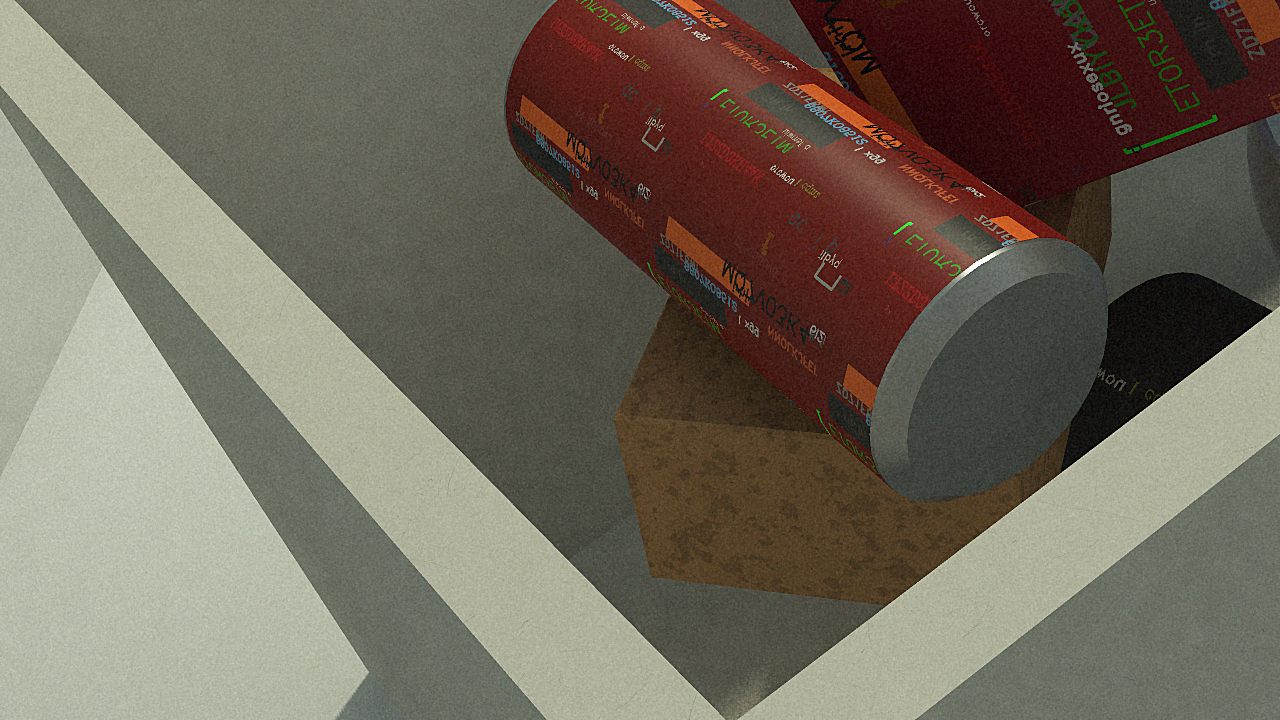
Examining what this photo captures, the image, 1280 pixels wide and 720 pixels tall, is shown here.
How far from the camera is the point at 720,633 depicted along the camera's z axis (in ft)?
1.668

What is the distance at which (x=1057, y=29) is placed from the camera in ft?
1.230

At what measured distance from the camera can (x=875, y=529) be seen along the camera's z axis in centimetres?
38.8

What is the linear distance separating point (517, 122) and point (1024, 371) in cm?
12.8

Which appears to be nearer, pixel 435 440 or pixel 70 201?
pixel 435 440

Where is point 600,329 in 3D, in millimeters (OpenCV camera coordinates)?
(-10, -8, 520)

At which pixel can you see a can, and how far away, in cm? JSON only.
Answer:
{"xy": [814, 238], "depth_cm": 34.2}

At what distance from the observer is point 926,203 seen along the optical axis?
337 mm

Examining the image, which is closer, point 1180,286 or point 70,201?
point 70,201

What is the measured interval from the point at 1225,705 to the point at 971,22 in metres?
0.194

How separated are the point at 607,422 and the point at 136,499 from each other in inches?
7.55

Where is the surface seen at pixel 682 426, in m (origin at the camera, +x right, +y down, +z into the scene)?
(0.008, 0.013, 0.385)

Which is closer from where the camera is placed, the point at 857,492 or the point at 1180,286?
the point at 857,492

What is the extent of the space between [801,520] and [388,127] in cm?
14.4

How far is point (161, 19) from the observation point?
1.388ft

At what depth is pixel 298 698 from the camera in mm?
548

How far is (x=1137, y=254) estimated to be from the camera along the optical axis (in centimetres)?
56.3

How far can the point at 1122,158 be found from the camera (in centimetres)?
38.5
